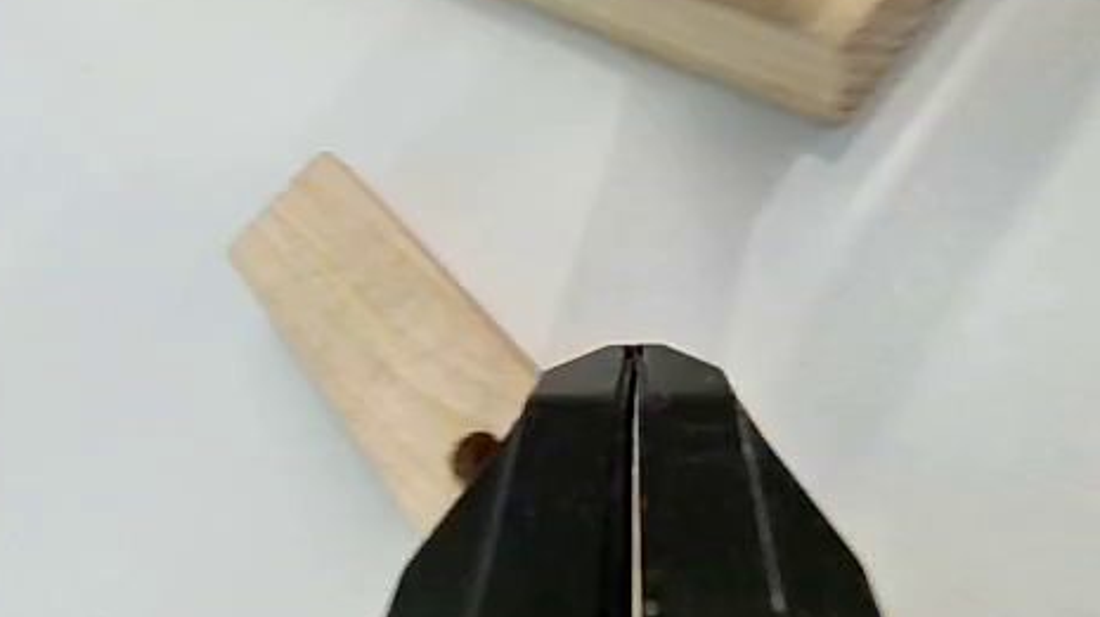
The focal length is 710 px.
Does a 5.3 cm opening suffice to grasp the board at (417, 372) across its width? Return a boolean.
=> true
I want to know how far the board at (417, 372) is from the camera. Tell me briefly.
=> 14.8 cm.
